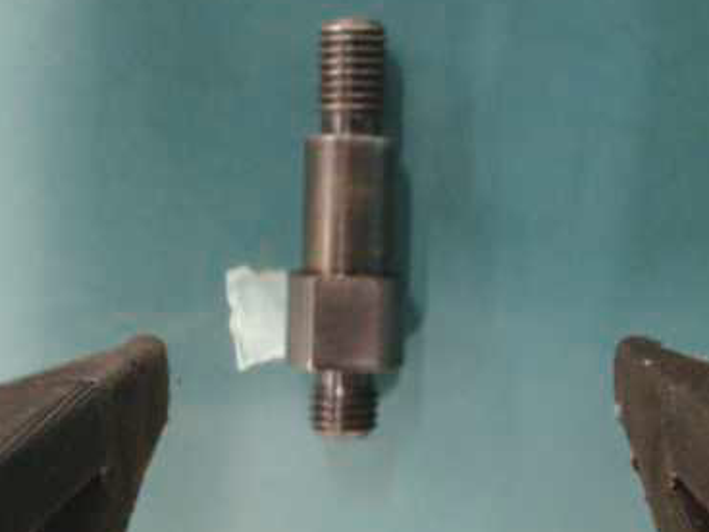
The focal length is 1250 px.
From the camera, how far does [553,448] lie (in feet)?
0.70

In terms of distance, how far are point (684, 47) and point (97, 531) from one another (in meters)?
0.13

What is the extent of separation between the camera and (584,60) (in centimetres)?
20.5

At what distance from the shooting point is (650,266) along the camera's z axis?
211mm

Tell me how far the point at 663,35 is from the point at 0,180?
11.0 cm

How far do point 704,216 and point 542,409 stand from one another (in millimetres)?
43

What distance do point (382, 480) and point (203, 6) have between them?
0.08 metres

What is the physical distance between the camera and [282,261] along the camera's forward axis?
0.21 meters

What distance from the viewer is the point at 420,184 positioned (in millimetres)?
208

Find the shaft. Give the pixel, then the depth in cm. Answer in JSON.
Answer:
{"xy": [347, 280], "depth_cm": 19.5}

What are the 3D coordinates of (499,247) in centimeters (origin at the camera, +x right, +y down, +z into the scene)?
(2.4, -0.3, 21.0)

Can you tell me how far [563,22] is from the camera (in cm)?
20.4

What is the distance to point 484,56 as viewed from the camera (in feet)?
0.67

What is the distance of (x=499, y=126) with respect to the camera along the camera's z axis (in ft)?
0.68

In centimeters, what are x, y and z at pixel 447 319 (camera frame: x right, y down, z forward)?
(1.6, 0.9, 21.1)
